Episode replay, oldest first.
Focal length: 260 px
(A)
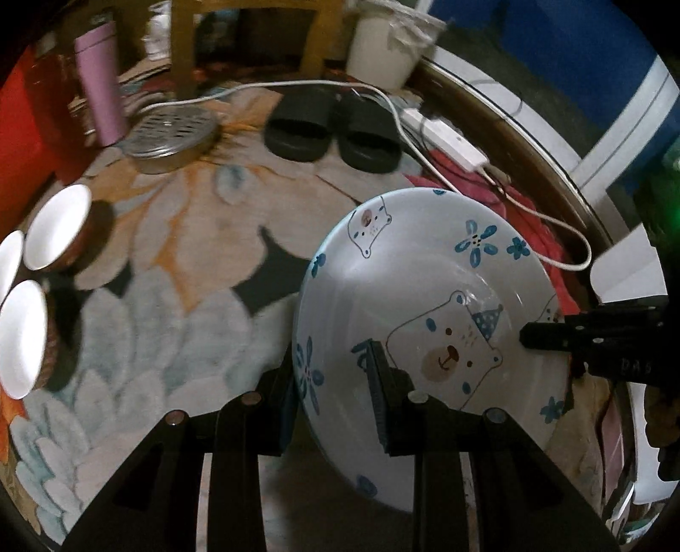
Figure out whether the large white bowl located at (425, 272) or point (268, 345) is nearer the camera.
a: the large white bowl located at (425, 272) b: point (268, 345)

a

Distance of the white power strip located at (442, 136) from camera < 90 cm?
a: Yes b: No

a

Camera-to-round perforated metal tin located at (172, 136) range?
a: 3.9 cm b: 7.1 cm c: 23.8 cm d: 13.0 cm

c

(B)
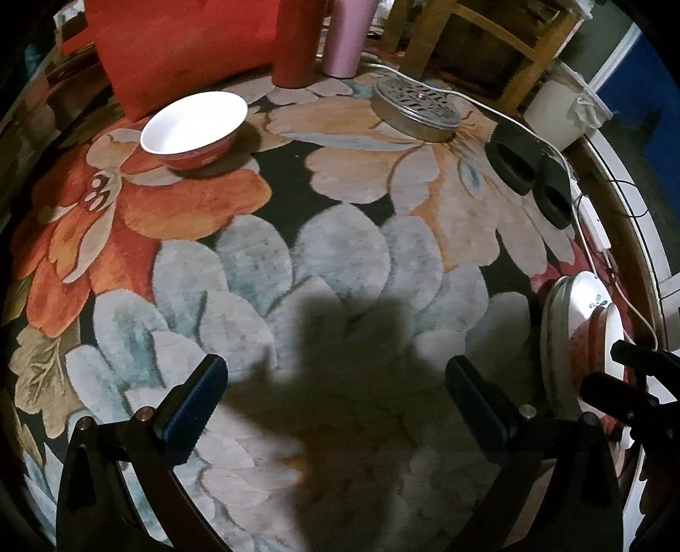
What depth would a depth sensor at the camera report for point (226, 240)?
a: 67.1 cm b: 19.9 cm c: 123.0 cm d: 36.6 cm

b

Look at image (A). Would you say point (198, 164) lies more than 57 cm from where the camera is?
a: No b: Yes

a

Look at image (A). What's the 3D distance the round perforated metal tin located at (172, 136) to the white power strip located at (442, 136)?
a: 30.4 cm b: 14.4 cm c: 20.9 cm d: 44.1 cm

d

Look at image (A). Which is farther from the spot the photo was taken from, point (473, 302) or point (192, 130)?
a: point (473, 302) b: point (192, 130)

b

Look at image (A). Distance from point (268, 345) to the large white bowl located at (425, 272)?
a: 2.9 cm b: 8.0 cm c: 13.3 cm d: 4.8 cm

c

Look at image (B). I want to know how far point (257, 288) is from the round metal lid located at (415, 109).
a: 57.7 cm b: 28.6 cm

b

